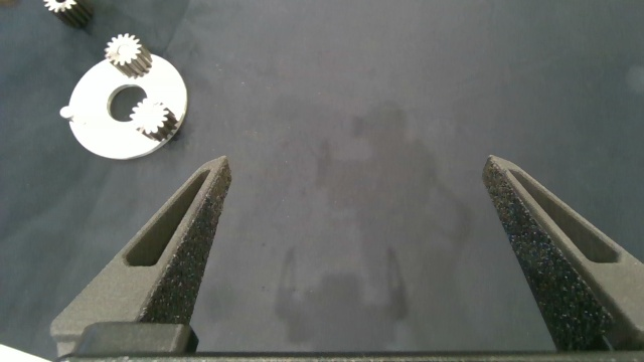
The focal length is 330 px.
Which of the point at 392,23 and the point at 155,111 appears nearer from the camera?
the point at 155,111

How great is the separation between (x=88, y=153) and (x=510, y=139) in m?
0.493

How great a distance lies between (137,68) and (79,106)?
0.082 meters

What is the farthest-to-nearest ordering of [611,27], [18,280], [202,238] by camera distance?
1. [611,27]
2. [18,280]
3. [202,238]

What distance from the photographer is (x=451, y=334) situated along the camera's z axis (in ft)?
1.072

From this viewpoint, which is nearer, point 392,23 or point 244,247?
point 244,247

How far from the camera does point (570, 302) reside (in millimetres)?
79

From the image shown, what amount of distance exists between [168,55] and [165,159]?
13.8 cm

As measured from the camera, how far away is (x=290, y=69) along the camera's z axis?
401mm

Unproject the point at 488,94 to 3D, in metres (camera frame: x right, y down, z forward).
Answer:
(0.193, -0.105, 0.389)

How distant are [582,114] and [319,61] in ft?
1.041

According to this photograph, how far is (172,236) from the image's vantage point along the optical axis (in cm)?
9.1

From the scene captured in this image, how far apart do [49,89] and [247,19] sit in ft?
0.852

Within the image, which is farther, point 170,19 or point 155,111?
point 170,19

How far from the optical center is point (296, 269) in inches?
13.57

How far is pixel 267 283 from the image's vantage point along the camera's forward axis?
34.2cm

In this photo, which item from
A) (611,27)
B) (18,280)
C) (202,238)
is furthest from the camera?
(611,27)

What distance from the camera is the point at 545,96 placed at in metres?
0.387

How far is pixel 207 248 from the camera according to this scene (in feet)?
0.349

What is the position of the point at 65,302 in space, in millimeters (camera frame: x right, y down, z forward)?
(-274, 127, 340)

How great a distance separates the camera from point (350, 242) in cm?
35.0

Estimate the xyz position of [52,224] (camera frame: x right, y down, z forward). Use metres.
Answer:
(-0.305, 0.048, 0.361)

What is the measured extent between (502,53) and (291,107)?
0.269m
